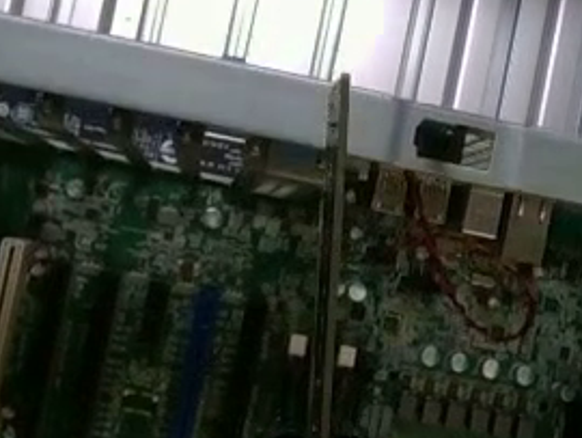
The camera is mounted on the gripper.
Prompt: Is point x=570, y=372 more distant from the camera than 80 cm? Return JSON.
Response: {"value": false}

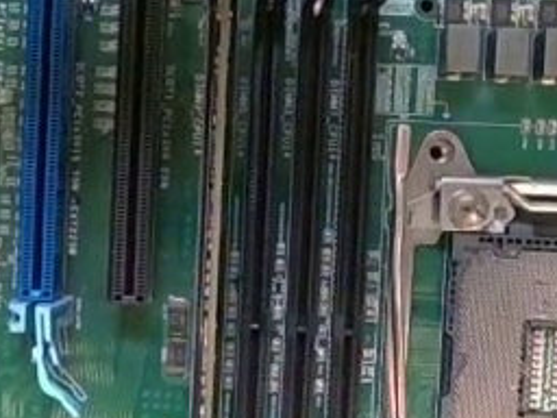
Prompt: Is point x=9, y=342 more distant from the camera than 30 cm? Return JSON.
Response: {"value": false}

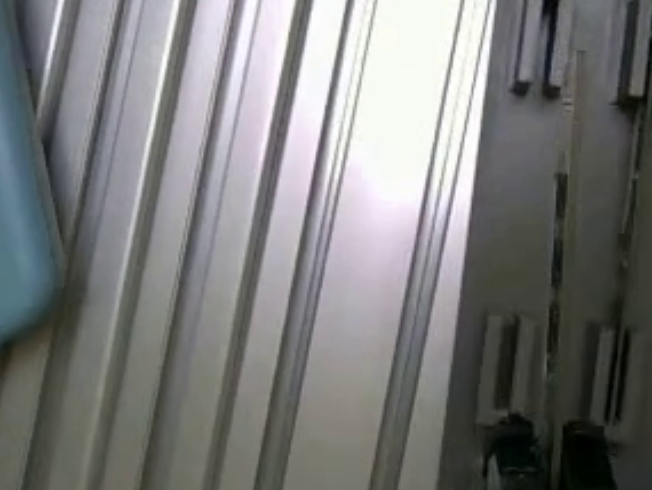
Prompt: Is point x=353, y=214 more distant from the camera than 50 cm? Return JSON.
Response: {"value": false}

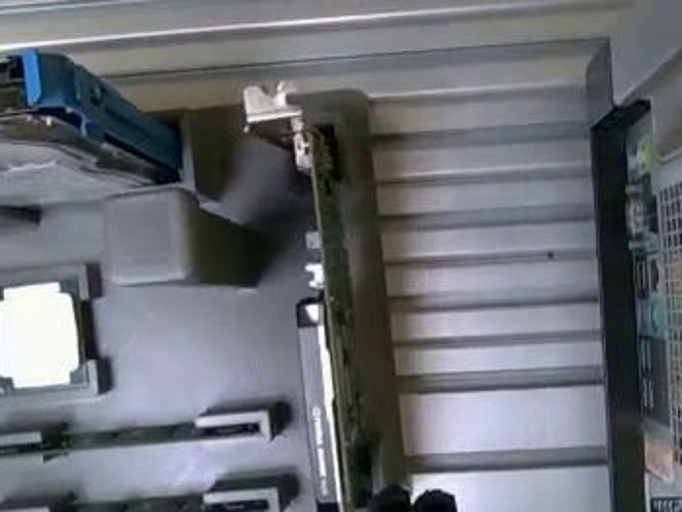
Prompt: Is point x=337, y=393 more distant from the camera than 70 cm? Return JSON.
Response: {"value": false}

